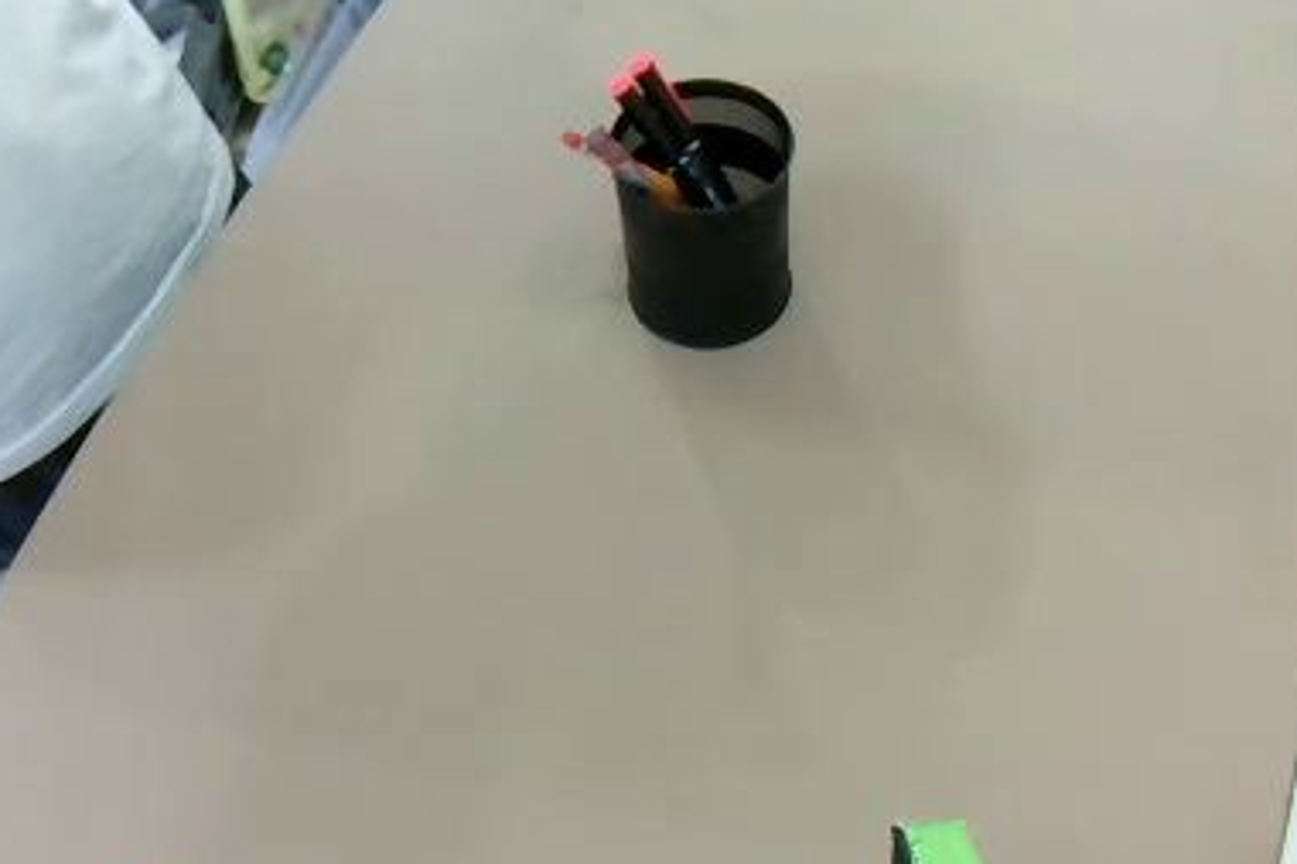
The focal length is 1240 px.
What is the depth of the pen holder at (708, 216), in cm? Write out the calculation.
Actual size ≈ 7.3 cm
Opposite edges: (622, 211), (785, 215)
Apparent size = √((785 − 622)² + (215 − 211)²) = 163 px
Distance = focal length × actual size ÷ apparent size = 1240 × 7.3 ÷ 163 = 55.5 cm
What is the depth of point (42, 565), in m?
0.597
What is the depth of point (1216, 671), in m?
0.478
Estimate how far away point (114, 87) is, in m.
0.717
